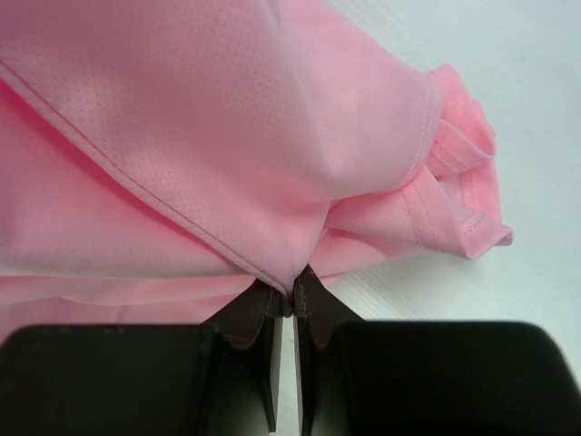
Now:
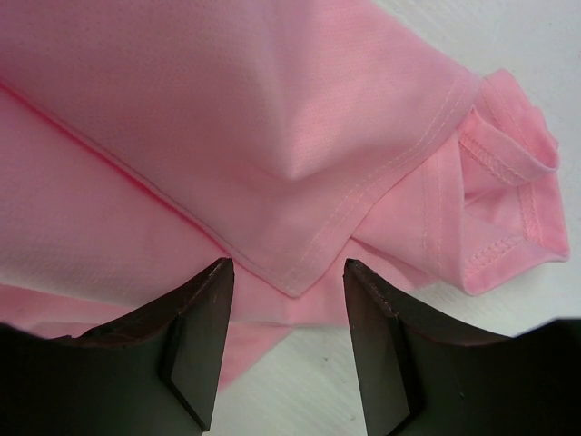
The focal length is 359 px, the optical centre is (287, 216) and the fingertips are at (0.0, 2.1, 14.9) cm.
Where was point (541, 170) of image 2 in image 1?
[482, 158]
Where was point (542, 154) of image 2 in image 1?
[481, 142]
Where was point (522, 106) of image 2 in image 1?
[464, 99]
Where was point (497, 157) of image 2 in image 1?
[441, 145]
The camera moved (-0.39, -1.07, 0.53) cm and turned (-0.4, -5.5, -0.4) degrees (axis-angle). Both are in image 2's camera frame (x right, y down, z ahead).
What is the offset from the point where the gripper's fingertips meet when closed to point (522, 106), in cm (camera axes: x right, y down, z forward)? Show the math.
In image 1: (464, 99)
Lens distortion: small
With the camera's turn undone = (464, 99) rotated by (0.4, 5.5, 0.4) degrees = (510, 91)
Shift in y = 91 − 106 = -15 px
Pixels from centre = 91 − 216 = -125 px
Depth = (focal length × move down − pixels from centre × move ahead) / shift = (359 × (-1.07) − (-125) × 0.53) / (-15) = (-384.13 − (-66.25)) / (-15) = -317.88 / (-15) = 21.2 cm
Right of the camera ≈ 14.1 cm
Down from the camera ≈ -6.6 cm
Offset = (right, down, depth) − fingertips = (14.1, -6.6, 21.2) − (0.0, 2.1, 14.9) = (14.1, -8.7, 6.3) cm
Between the fingers? no
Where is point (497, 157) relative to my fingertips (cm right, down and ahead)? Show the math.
In image 1: (441, 145)
Lens distortion: small
With the camera's turn undone = (441, 145) rotated by (0.4, 5.5, 0.4) degrees = (484, 140)
Shift in y = 140 − 157 = -17 px
Pixels from centre = 140 − 216 = -76 px
Depth = (focal length × move down − pixels from centre × move ahead) / shift = (359 × (-1.07) − (-76) × 0.53) / (-17) = (-384.13 − (-40.28)) / (-17) = -343.85 / (-17) = 20.2 cm
Right of the camera = (x − centre x) × depth / focal length = (497 − 287) × 20.2 / 359 = 11.8 cm
Down from the camera = (y − centre y) × depth / focal length = (157 − 216) × 20.2 / 359 = -3.3 cm
Offset = (right, down, depth) − fingertips = (11.8, -3.3, 20.2) − (0.0, 2.1, 14.9) = (11.8, -5.4, 5.3) cm
Between the fingers? no
